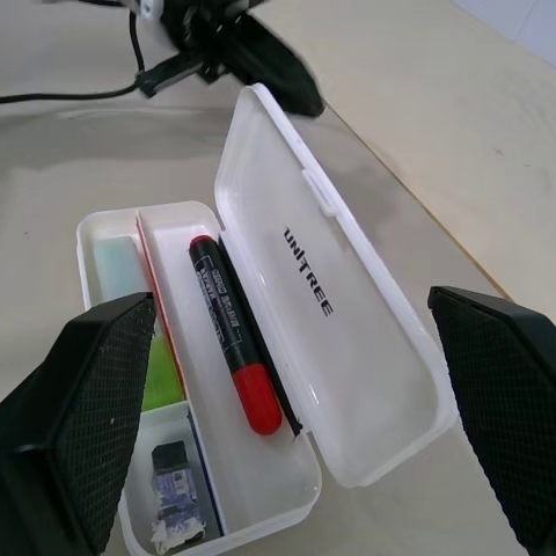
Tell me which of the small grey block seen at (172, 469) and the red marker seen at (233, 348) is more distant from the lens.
red marker
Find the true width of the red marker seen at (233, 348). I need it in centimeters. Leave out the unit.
1.7
